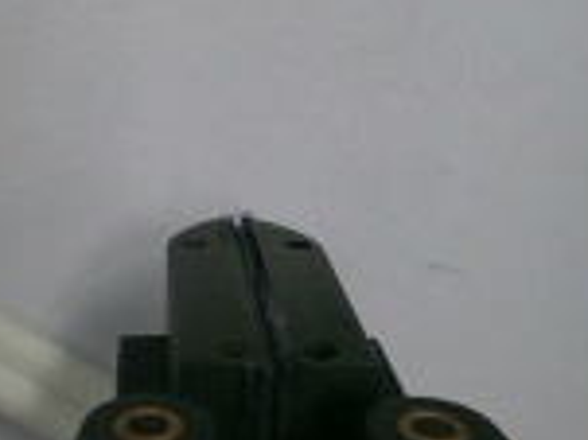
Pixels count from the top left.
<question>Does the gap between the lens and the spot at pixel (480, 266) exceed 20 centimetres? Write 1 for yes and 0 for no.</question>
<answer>0</answer>
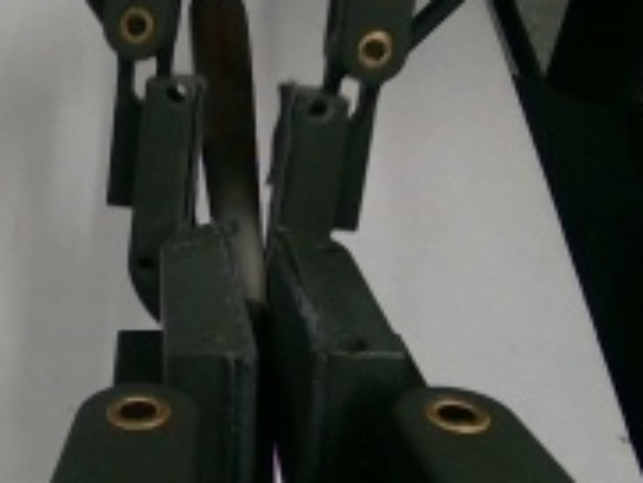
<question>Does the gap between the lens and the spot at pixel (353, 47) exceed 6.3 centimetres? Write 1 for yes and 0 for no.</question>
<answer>1</answer>
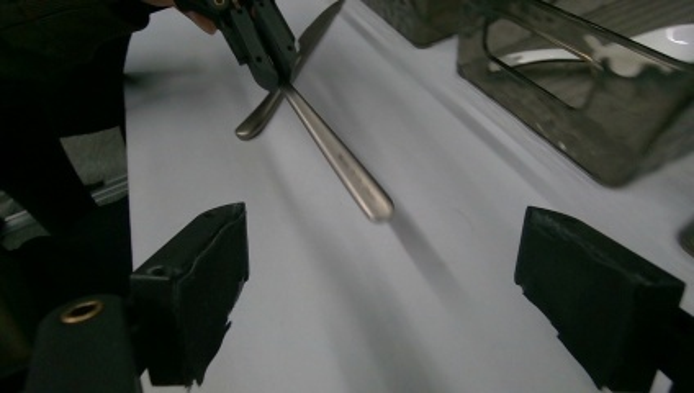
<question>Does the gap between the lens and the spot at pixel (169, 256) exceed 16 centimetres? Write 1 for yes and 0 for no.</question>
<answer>0</answer>
